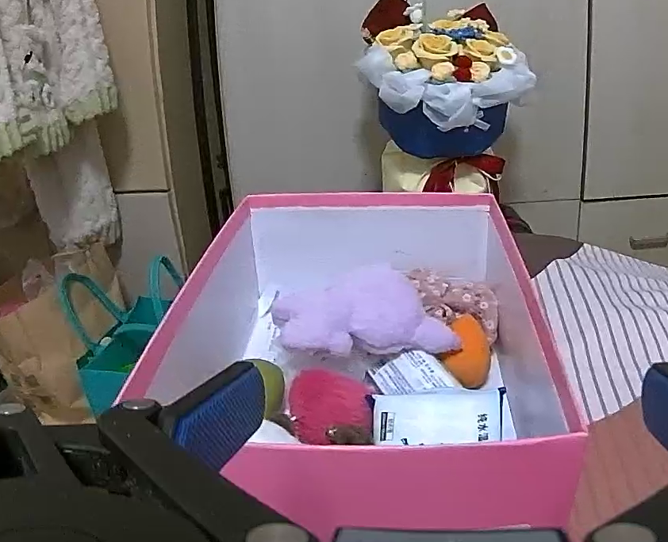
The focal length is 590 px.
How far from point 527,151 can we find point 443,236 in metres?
0.705

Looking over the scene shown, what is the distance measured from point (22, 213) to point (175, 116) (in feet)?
1.486

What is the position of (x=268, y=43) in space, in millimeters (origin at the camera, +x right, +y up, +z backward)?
(-129, 404, -1010)

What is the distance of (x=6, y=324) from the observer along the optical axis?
978 mm

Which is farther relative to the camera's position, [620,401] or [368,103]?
[368,103]

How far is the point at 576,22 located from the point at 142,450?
111.0 cm

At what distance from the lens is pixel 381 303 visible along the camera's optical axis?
386 millimetres

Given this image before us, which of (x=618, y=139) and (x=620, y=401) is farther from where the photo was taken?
(x=618, y=139)

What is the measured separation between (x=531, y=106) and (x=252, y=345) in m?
0.807

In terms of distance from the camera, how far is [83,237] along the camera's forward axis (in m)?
1.195

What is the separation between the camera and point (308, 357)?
0.400 m

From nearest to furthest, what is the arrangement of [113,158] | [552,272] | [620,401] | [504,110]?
[620,401] → [552,272] → [504,110] → [113,158]

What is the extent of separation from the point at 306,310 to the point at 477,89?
0.522 meters

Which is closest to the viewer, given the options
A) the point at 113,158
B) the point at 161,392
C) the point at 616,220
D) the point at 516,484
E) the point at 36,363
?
the point at 516,484

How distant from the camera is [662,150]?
1.063m

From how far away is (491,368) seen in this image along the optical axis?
0.415 m

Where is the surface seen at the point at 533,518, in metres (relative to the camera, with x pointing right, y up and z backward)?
(0.081, -0.108, -0.227)

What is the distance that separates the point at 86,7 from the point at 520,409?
41.18 inches

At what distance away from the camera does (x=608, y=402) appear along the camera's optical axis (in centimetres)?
37.8

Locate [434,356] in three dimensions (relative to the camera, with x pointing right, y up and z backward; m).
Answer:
(0.065, -0.057, -0.382)

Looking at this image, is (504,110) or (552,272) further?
(504,110)

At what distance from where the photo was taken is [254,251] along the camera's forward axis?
496 mm

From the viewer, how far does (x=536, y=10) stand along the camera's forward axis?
0.958 meters
